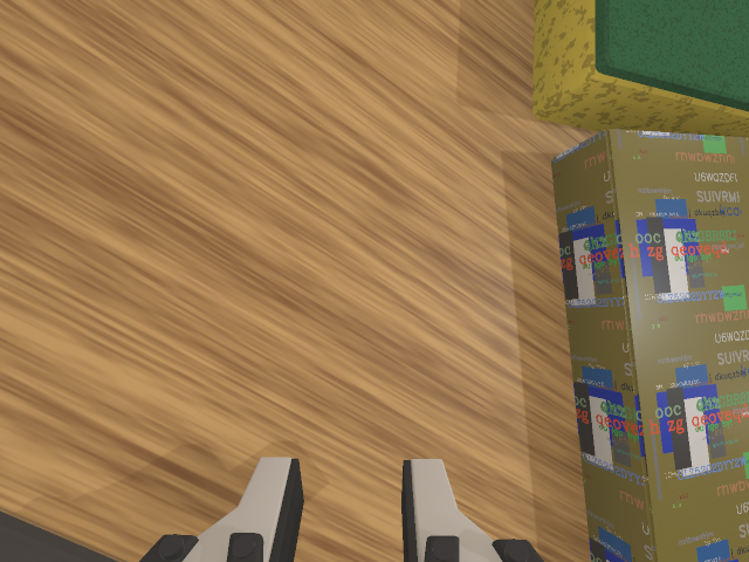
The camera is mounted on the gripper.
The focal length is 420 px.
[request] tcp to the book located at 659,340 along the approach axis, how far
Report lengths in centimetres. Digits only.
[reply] 4.3
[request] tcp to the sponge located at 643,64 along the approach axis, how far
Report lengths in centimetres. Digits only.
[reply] 8.1
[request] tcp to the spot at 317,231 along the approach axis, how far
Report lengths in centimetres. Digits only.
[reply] 6.0
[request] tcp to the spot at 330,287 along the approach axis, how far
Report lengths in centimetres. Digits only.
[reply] 5.1
